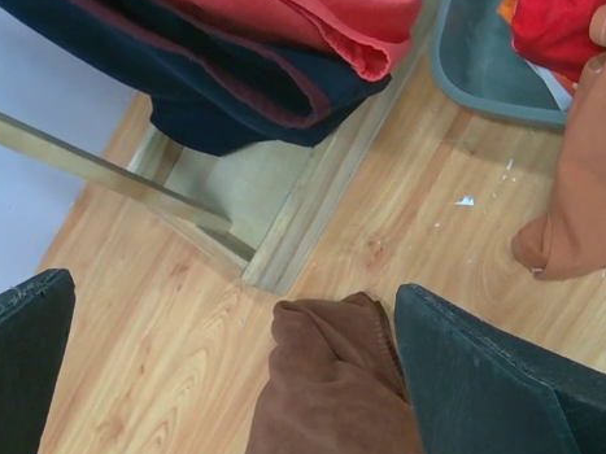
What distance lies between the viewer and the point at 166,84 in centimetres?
42.0

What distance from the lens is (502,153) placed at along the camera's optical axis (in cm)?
45.8

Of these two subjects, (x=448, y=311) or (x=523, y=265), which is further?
(x=523, y=265)

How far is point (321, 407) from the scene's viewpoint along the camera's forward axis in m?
0.413

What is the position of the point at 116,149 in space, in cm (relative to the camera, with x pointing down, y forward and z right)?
(-10.3, 72.6, -25.1)

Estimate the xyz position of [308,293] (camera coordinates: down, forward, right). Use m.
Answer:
(0.060, 0.512, 0.003)

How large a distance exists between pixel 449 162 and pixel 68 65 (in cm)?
47.5

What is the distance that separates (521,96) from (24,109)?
21.47 inches

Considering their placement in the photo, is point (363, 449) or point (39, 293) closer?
point (39, 293)

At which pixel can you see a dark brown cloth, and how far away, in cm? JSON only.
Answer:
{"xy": [330, 422], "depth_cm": 40.9}

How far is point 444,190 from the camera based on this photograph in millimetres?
474

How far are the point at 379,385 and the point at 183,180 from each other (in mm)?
334

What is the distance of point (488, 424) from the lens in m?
0.098

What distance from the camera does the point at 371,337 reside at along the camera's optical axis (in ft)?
1.442

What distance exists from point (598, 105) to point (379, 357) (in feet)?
0.731

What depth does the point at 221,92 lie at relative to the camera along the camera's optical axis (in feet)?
1.202

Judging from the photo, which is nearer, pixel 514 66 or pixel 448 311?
pixel 448 311

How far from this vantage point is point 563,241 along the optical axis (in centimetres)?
39.5
